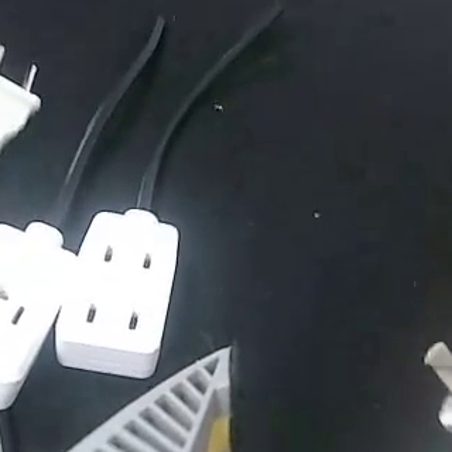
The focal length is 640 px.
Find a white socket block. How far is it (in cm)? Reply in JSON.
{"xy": [112, 317], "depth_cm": 18.7}
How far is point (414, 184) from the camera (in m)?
0.28
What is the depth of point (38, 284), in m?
0.19
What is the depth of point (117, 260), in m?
0.20
